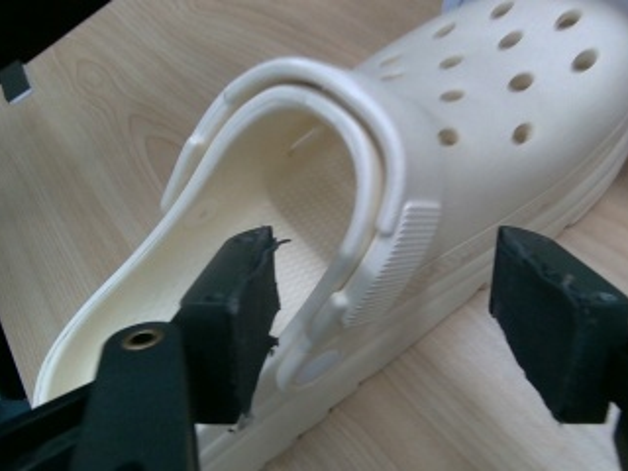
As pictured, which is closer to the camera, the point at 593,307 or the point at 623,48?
the point at 593,307

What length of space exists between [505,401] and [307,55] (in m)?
0.225

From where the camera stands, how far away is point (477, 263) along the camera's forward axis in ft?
0.499

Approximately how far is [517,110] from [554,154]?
0.019 metres

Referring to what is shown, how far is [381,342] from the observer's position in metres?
0.154

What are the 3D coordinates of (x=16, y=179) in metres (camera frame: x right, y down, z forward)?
(-0.200, -0.038, 0.305)

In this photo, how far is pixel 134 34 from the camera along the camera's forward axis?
0.343 m

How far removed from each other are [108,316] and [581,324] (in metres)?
0.199

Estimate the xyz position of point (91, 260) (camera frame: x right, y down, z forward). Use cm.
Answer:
(-12.4, 1.4, 25.1)

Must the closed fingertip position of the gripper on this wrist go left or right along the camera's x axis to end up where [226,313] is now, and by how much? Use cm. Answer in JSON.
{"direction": "left", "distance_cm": 3.3}

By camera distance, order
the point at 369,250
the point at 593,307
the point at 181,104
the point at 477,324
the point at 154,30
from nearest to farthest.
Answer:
the point at 593,307 → the point at 369,250 → the point at 477,324 → the point at 181,104 → the point at 154,30

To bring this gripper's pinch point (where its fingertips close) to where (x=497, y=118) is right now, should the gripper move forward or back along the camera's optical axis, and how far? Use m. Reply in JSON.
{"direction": "forward", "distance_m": 0.022}

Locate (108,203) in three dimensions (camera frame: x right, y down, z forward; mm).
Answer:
(-122, -19, 267)

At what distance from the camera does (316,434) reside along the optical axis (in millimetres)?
170

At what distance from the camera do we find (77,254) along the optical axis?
0.840 ft

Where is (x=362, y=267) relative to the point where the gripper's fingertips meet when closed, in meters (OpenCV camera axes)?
(-0.005, 0.003, 0.007)

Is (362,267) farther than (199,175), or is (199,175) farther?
(199,175)

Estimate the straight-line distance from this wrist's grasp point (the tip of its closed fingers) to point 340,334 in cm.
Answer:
3.4

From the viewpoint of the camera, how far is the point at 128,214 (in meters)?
0.257

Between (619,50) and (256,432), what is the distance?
17.8 centimetres

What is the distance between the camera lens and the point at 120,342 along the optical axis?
7.0 centimetres

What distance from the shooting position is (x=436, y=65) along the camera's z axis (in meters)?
0.151

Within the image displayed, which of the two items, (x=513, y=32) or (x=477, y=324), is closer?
(x=513, y=32)

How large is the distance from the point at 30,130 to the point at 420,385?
0.325 metres

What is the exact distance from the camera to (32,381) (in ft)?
0.740

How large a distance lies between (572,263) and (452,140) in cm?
6.5

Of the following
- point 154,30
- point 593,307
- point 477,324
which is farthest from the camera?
point 154,30
